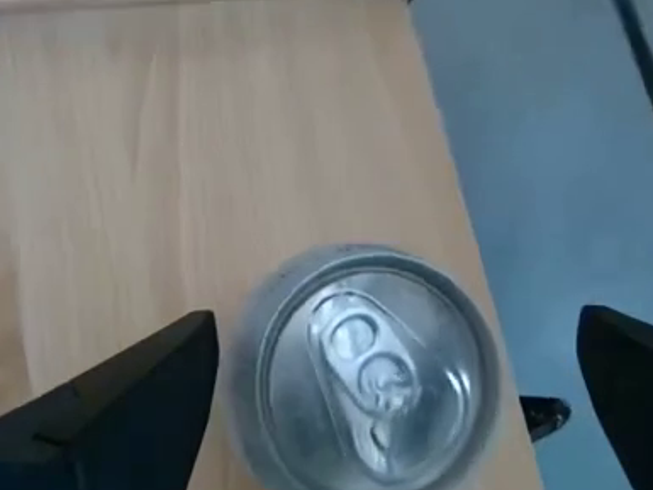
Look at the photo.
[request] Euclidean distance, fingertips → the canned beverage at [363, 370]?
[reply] 1.1 cm.
